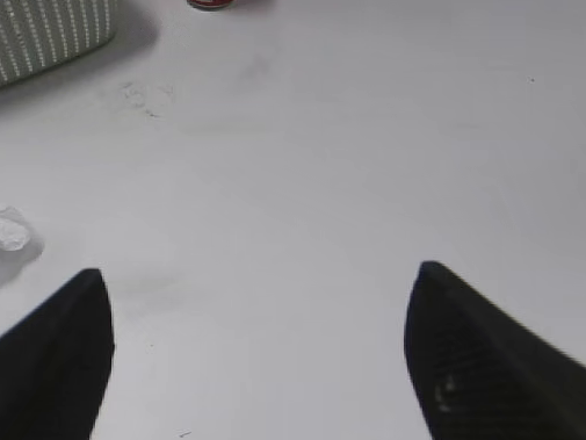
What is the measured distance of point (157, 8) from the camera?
527mm

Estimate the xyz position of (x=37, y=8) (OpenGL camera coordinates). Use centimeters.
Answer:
(-19.0, 15.7, -41.3)

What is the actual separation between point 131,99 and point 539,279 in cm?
32.5

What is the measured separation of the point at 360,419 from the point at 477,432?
227 millimetres

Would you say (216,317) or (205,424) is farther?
(216,317)

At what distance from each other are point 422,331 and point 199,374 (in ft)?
0.748

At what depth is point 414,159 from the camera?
425 mm

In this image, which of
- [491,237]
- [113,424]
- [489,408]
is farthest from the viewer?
[491,237]

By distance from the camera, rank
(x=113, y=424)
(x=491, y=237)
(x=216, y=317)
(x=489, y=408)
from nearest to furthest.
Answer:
1. (x=489, y=408)
2. (x=113, y=424)
3. (x=216, y=317)
4. (x=491, y=237)

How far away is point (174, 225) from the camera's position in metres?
0.378

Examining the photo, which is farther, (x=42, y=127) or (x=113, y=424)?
(x=42, y=127)

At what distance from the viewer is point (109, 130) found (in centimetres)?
43.0

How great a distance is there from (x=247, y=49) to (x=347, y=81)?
0.312 feet

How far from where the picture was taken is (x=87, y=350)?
0.105 m

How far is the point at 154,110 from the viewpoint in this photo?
445mm

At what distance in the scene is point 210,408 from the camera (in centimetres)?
30.8

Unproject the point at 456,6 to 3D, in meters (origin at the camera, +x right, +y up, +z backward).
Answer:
(0.156, 0.205, -0.547)

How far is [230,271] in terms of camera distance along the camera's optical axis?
35.9 centimetres

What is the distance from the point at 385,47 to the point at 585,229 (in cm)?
22.6

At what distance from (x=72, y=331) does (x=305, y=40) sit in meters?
0.452

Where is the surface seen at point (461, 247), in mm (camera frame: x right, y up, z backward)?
(109, -18, -379)

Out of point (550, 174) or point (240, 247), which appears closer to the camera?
point (240, 247)

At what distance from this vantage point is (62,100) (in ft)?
1.470
